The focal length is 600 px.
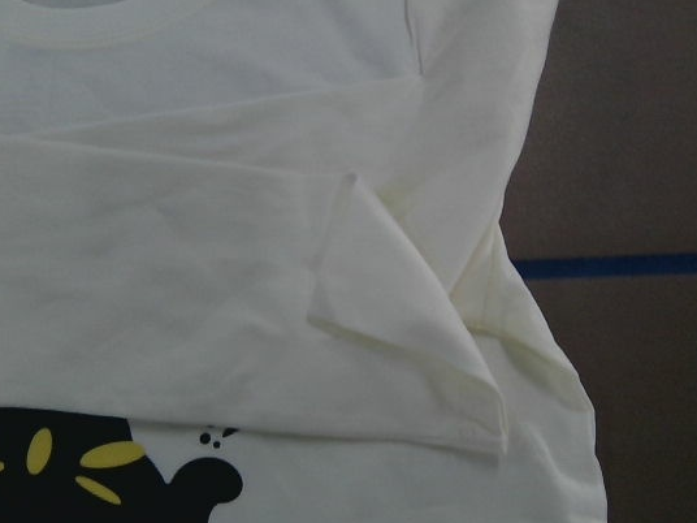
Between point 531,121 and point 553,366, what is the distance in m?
0.122

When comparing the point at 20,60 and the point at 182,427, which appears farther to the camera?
the point at 20,60

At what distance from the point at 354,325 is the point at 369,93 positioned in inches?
4.92

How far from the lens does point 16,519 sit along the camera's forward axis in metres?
0.255

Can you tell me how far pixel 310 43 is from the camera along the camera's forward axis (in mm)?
323

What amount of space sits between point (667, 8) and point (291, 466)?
297mm

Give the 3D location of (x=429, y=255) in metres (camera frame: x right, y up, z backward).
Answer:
(0.036, 0.003, -0.264)

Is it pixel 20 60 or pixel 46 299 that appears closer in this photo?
pixel 46 299

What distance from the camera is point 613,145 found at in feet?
0.967

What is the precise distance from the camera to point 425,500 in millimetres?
247

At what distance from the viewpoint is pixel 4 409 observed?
0.886 ft

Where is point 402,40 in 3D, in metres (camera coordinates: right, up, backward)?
(0.028, 0.116, -0.320)

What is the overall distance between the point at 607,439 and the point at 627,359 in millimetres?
36

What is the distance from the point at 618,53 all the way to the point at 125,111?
0.840ft

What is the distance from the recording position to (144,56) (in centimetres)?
32.6

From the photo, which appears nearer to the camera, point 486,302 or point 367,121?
point 486,302

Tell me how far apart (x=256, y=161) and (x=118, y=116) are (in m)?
0.080

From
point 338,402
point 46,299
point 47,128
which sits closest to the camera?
point 338,402

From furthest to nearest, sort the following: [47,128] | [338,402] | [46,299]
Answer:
[47,128] > [46,299] > [338,402]

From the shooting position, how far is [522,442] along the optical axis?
0.831 ft

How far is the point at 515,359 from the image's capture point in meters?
0.266

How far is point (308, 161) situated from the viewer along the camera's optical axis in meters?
0.300

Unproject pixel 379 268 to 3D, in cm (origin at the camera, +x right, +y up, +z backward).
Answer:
(1.3, -0.3, -26.3)
